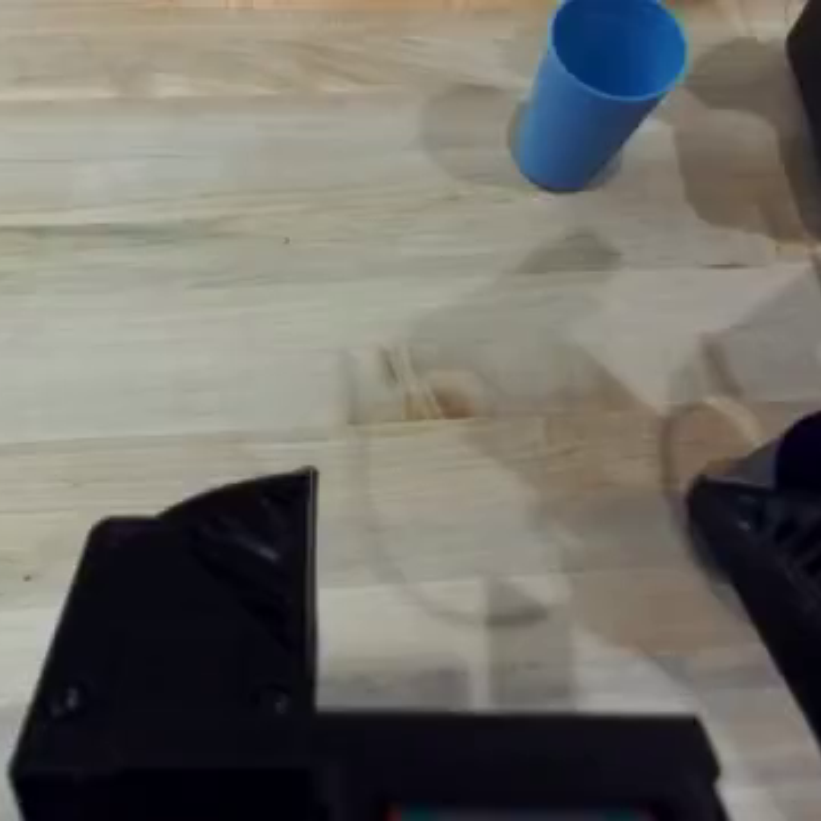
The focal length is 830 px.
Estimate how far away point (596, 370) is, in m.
0.498
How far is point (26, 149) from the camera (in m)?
0.524
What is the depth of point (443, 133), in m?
0.545
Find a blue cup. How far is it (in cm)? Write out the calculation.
Pixel: (614, 58)
Edges: (539, 75), (647, 109)
Apparent size = √((647 − 539)² + (109 − 75)²) = 113 px
Real size ≈ 6.1 cm
Depth = focal length × real size ÷ apparent size = 830 × 6.1 ÷ 113 = 44.8 cm
